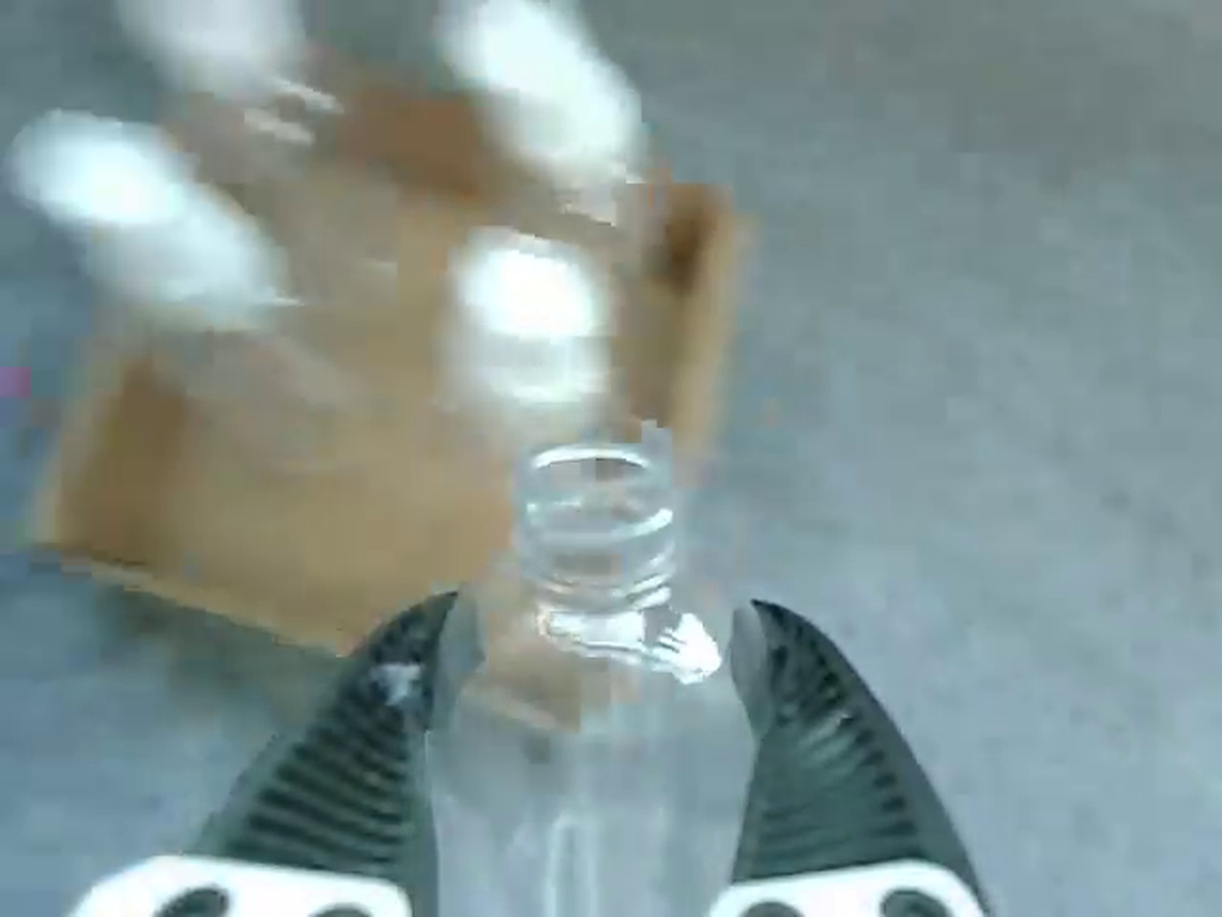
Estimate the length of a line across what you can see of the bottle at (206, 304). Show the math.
Real size ≈ 14.1 cm
Opposite edges: (24, 130), (348, 440)
Size in pixels = sqrt((348 - 24)^2 + (440 - 130)^2) = 448 px
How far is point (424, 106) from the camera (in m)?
0.249
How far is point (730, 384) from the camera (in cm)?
28.6
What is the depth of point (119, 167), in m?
0.132
